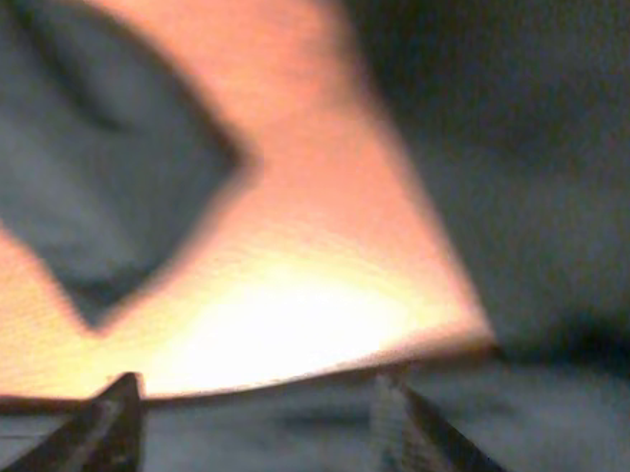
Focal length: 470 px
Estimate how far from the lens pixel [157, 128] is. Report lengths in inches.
9 inches
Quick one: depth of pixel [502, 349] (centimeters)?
20 centimeters
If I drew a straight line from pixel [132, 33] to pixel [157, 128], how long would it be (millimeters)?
48 millimeters
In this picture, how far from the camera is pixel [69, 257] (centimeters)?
24 centimeters
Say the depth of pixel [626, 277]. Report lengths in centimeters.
19 centimeters
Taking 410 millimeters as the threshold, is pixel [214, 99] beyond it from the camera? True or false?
false
